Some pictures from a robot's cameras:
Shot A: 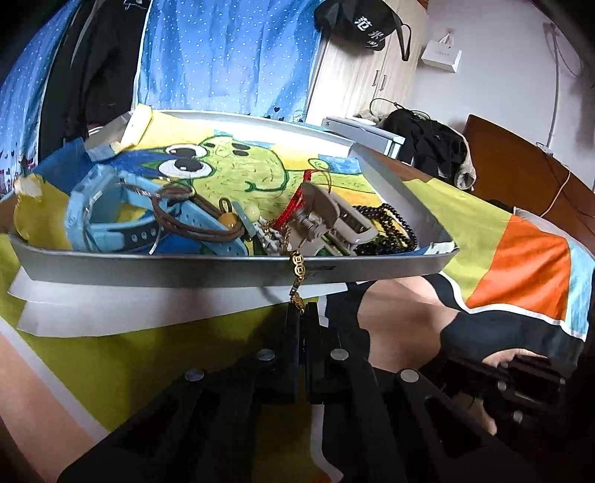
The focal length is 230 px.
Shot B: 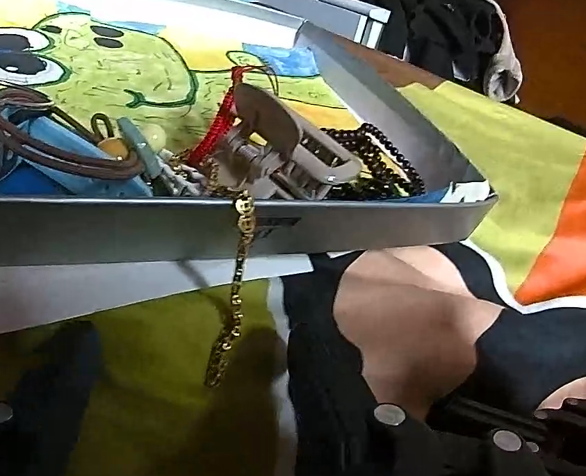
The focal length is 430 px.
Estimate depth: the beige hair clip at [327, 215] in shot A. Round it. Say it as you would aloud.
thirteen centimetres
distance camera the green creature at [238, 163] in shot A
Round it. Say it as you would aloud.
twenty-two centimetres
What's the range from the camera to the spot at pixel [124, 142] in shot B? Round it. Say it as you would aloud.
thirteen centimetres
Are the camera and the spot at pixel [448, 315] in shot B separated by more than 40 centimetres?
no
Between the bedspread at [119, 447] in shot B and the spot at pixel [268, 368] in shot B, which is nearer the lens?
the bedspread at [119, 447] in shot B
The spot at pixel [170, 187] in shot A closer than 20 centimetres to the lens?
yes
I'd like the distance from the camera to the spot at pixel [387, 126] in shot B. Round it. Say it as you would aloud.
twenty-nine centimetres
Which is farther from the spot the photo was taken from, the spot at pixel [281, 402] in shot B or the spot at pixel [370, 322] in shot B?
the spot at pixel [370, 322] in shot B
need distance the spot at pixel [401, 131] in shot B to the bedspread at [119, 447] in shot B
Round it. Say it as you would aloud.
twenty-five centimetres
